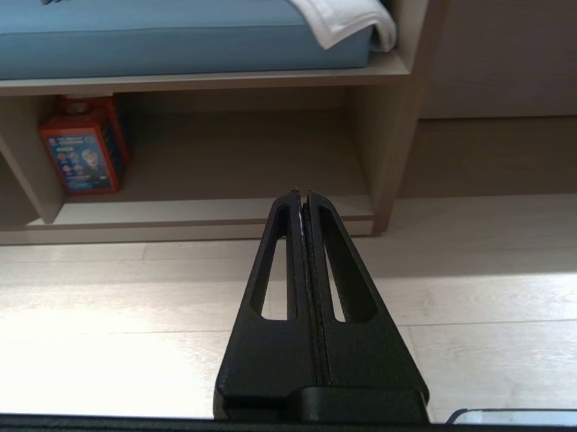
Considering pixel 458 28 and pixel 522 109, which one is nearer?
pixel 458 28

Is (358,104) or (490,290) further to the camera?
(358,104)

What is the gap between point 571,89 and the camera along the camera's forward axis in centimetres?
131.2

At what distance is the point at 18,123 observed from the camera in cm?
78.5

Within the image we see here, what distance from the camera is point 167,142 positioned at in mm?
1137

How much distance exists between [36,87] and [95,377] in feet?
1.805

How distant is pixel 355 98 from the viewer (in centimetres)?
110.7

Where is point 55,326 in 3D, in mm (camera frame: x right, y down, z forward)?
(-493, 235, 798)

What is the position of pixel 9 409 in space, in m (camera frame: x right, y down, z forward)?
(-0.497, 0.346, 0.662)

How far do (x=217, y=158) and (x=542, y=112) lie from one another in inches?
43.56

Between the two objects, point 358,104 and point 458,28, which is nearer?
point 358,104

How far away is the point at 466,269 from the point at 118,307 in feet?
2.613

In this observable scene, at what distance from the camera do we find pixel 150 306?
2.754 feet

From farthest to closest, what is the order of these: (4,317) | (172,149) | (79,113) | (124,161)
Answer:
(172,149)
(124,161)
(79,113)
(4,317)

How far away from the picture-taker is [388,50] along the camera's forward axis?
0.747 meters

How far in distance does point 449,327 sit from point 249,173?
602 millimetres

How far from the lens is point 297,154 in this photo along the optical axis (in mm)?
1106

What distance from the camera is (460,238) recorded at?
998mm

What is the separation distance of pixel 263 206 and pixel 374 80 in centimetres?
39.1

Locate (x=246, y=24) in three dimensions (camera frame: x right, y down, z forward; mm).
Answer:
(-71, -323, 655)

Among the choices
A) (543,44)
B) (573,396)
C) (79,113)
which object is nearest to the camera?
(573,396)

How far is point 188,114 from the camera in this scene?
124.2cm

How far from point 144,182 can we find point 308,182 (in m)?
0.432
